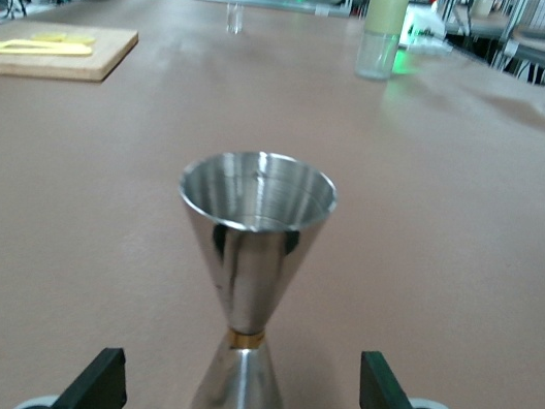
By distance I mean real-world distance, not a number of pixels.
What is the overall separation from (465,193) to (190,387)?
32.8 cm

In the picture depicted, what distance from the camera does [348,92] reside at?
679mm

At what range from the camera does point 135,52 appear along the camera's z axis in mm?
757

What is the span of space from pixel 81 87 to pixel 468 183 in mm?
503

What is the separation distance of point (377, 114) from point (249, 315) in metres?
0.52

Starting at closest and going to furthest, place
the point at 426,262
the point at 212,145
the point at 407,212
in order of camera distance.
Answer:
the point at 426,262, the point at 407,212, the point at 212,145

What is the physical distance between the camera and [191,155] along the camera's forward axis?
400 millimetres

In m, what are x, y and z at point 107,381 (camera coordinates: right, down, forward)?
(-0.056, 0.060, 0.133)

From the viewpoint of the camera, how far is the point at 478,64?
42.81 inches

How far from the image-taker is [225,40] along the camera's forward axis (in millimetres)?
958

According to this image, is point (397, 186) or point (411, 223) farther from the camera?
point (397, 186)

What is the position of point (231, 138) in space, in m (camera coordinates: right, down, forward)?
(-0.046, -0.073, 0.449)

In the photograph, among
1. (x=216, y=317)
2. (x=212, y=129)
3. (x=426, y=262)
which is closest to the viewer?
(x=216, y=317)

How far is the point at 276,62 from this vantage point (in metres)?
0.82

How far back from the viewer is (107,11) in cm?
115.5

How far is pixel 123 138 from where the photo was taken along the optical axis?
0.41 m

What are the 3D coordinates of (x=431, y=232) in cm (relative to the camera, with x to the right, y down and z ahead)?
(13.1, 2.3, 32.9)

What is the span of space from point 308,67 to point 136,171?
550mm

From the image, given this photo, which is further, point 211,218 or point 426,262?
point 426,262

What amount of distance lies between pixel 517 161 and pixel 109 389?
1.701 ft

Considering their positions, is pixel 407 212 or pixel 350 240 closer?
pixel 350 240

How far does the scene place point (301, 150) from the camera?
1.461 feet

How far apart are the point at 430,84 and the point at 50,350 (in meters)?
0.81
